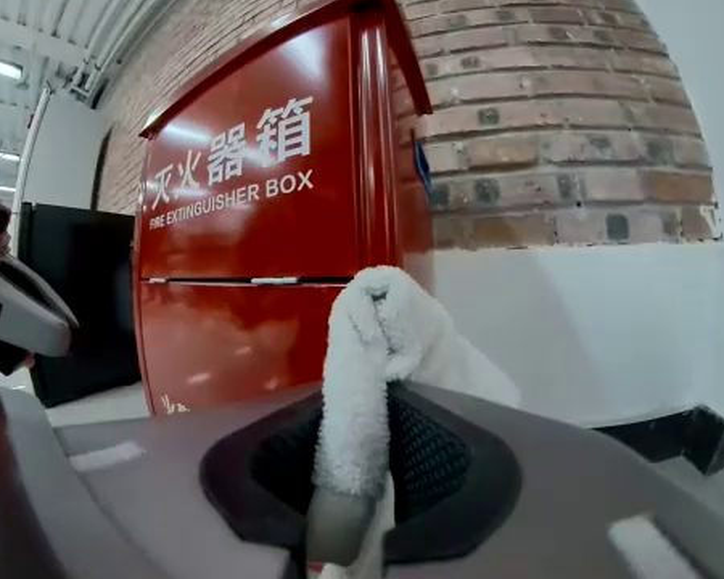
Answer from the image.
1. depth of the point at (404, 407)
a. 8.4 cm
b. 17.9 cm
a
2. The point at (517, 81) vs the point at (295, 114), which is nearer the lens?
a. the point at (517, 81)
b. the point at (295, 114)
b
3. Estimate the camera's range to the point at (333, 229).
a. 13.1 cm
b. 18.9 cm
a
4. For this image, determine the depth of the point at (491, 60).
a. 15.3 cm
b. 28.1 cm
b
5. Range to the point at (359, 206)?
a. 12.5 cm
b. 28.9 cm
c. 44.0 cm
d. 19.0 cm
a
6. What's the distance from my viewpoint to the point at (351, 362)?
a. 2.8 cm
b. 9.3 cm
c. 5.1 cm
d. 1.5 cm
b
